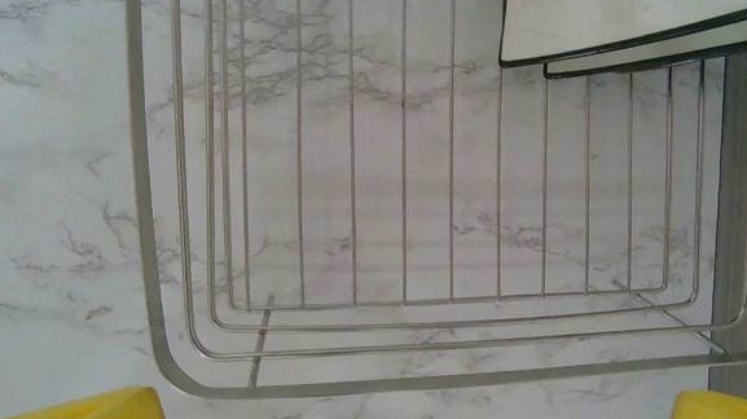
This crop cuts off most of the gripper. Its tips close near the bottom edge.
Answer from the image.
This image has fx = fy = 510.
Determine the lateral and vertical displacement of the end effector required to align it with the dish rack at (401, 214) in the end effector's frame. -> 1.1 cm left / 6.2 cm down.
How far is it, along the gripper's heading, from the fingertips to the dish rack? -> 23.0 cm.
